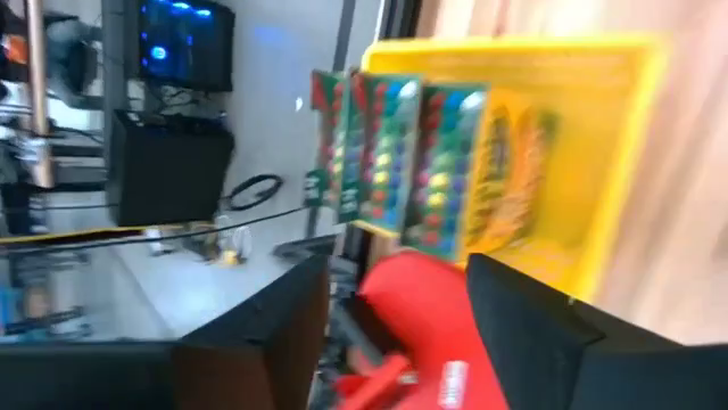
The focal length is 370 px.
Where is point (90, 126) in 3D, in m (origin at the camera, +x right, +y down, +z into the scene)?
(-1.886, -0.554, 2.485)

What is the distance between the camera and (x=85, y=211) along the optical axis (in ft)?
9.248

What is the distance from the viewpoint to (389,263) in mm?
274

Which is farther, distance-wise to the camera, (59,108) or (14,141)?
(59,108)

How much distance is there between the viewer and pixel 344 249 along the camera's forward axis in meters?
0.309

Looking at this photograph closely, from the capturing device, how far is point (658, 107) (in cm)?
17.8

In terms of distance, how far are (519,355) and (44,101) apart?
289.0cm

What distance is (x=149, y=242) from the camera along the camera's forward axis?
2798mm

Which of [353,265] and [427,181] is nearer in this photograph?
[427,181]

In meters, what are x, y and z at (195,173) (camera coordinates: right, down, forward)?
(-0.941, -0.189, 2.009)

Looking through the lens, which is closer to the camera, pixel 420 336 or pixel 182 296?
pixel 420 336

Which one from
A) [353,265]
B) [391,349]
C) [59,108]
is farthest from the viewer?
[59,108]

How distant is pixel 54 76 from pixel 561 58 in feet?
10.161

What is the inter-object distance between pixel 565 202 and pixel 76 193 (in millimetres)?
2843

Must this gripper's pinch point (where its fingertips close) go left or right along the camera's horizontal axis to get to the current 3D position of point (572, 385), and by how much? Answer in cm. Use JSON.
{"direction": "right", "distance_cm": 2.4}

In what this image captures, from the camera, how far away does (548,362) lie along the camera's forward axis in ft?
0.219

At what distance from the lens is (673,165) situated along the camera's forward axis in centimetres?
17.6

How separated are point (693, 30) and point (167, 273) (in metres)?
3.311

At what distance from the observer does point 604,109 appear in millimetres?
190

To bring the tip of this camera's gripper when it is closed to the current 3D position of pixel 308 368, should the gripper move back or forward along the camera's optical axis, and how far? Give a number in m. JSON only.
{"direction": "back", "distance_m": 0.025}

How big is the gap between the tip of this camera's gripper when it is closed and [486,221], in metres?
0.065

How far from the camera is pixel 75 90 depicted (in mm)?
2398

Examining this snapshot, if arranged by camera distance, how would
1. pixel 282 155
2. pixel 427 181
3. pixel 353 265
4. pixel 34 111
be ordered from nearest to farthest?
pixel 427 181, pixel 353 265, pixel 282 155, pixel 34 111

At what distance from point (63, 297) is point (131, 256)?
1.259 m

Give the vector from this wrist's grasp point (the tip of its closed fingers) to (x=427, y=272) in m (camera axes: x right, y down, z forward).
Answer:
(0.031, 0.025, 0.142)

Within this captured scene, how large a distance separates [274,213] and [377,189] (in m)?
1.765

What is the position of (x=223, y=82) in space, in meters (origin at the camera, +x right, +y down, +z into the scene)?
(-0.833, -0.729, 2.127)
